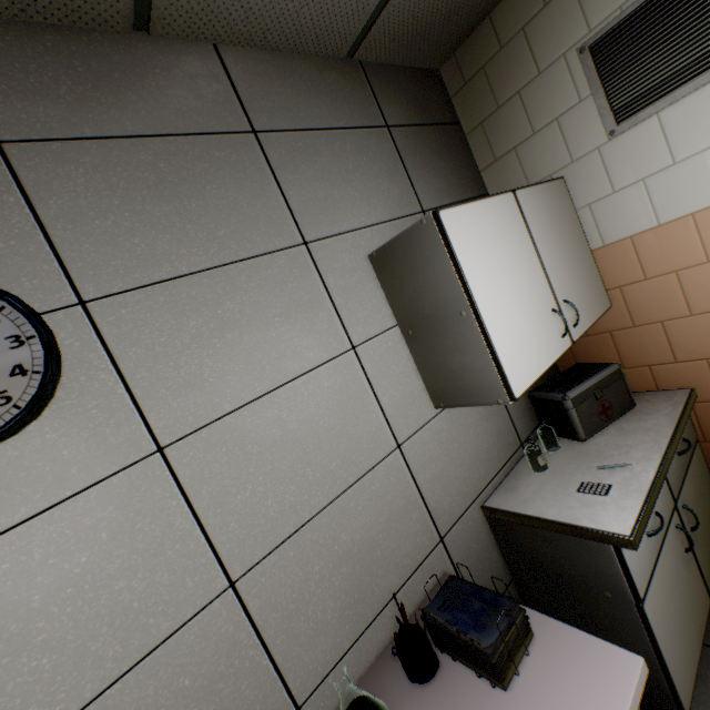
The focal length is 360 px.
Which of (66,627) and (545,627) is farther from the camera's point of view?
(545,627)

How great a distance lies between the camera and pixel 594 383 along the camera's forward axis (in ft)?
6.31

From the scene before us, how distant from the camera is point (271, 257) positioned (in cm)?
140

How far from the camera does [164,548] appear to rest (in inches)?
41.2

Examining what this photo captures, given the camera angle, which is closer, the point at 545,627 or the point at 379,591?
the point at 545,627

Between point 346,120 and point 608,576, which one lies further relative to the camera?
point 346,120

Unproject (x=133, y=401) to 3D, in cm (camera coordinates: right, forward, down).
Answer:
(-66, 107, 14)

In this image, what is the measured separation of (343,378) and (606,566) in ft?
4.12

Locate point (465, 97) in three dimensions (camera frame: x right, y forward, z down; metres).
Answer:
(0.70, 2.24, -1.63)

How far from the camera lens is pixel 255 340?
1.31m

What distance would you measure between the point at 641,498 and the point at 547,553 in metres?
0.45

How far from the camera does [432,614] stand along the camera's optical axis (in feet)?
4.07

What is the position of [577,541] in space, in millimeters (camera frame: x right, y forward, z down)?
(897, 1432, 754)

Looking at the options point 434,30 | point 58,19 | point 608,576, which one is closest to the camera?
point 58,19

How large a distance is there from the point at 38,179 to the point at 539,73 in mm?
2348

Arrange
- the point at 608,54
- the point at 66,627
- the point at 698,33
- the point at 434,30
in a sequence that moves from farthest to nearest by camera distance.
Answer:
the point at 434,30
the point at 608,54
the point at 698,33
the point at 66,627

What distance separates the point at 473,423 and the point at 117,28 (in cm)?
217

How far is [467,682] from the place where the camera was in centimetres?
114

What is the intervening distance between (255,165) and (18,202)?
773 millimetres

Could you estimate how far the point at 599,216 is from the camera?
77.9 inches

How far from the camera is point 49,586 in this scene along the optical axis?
35.4 inches

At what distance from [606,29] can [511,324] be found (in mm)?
1521

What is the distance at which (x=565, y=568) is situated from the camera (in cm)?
153
